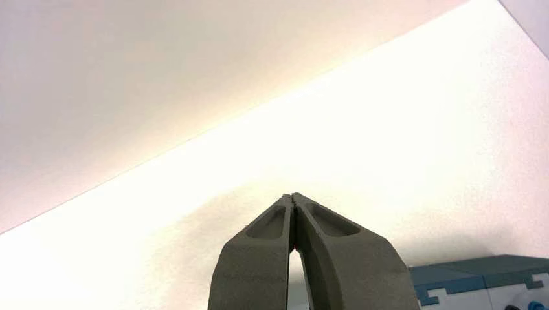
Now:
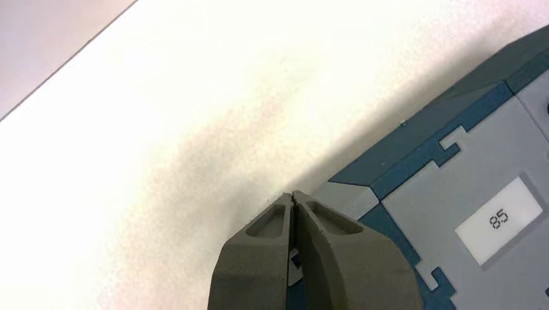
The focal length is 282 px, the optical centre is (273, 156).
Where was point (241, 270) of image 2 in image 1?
on the gripper
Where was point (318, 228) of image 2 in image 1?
on the gripper
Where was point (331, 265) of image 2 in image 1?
on the gripper
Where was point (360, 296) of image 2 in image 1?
on the gripper
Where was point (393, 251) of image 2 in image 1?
on the gripper
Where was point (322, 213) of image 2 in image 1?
on the gripper
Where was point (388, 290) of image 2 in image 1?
on the gripper
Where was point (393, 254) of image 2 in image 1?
on the gripper
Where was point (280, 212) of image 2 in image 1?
on the gripper
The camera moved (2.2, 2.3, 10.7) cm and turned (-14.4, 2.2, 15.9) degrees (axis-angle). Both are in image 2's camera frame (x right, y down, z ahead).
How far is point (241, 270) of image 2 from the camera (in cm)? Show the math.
In image 1: it moves with the camera, so can't triangulate
Depth: about 7.2 cm
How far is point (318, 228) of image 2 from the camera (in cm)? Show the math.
In image 1: it moves with the camera, so can't triangulate
Depth: about 9.3 cm
